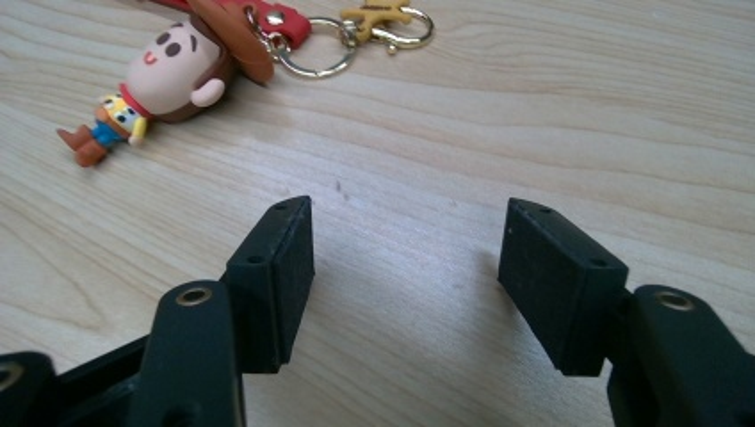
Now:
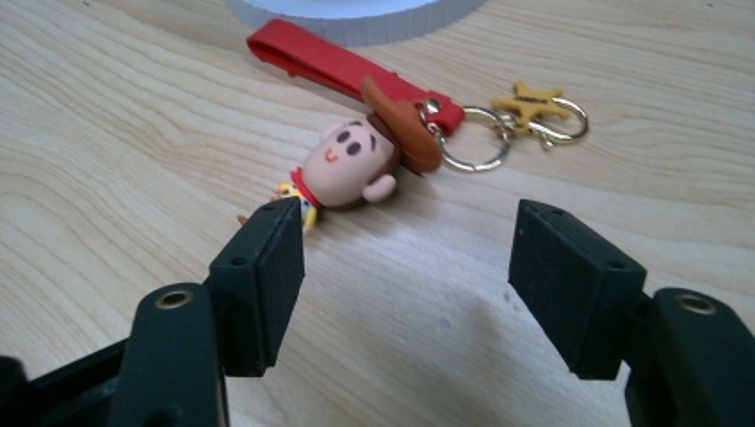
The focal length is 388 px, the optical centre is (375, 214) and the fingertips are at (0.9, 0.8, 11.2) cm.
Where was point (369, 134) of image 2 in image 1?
[190, 34]
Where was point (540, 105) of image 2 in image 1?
[383, 12]
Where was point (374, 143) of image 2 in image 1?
[195, 43]
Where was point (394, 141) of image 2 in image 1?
[219, 42]
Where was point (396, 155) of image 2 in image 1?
[223, 58]
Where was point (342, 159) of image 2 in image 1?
[162, 61]
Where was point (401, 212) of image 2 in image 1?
[240, 120]
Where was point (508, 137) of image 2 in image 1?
[354, 46]
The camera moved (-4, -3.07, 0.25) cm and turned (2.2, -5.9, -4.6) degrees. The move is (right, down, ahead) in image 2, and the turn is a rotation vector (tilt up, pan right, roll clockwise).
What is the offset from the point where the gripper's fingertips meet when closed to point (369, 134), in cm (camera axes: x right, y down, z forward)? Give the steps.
In image 1: (190, 34)
Lens distortion: small
With the camera's turn undone = (190, 34) rotated by (-2.2, 5.9, 4.6) degrees = (253, 47)
Disparity in x = 253 - 369 = -116 px
Pixels from centre = 253 - 375 = -122 px
Depth = (focal length * move right - pixels from centre * move ahead) / disparity = (388 * (-4) - (-122) * 0.25) / (-116) = (-1552 - (-30.5)) / (-116) = -1521.5 / (-116) = 13.1 cm
Right of the camera = (x - centre x) * depth / focal length = (369 - 375) * 13.1 / 388 = -0.2 cm
Down from the camera = (y - centre y) * depth / focal length = (134 - 214) * 13.1 / 388 = -2.7 cm
Offset = (right, down, depth) - fingertips = (-0.2, -2.7, 13.1) - (0.9, 0.8, 11.2) = (-1.1, -3.5, 1.9) cm
Is that point where the fingertips would close? no
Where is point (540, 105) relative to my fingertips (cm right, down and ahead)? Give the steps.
In image 1: (383, 12)
Lens distortion: small
With the camera's turn undone = (383, 12) rotated by (-2.2, 5.9, 4.6) degrees = (438, 32)
Disparity in x = 438 - 540 = -102 px
Pixels from centre = 438 - 375 = 63 px
Depth = (focal length * move right - pixels from centre * move ahead) / disparity = (388 * (-4) - 63 * 0.25) / (-102) = (-1552 - 15.75) / (-102) = -1567.75 / (-102) = 15.4 cm
Right of the camera = (x - centre x) * depth / focal length = (540 - 375) * 15.4 / 388 = 6.5 cm
Down from the camera = (y - centre y) * depth / focal length = (105 - 214) * 15.4 / 388 = -4.3 cm
Offset = (right, down, depth) - fingertips = (6.5, -4.3, 15.4) - (0.9, 0.8, 11.2) = (5.6, -5.1, 4.2) cm
Is that point where the fingertips would close? no
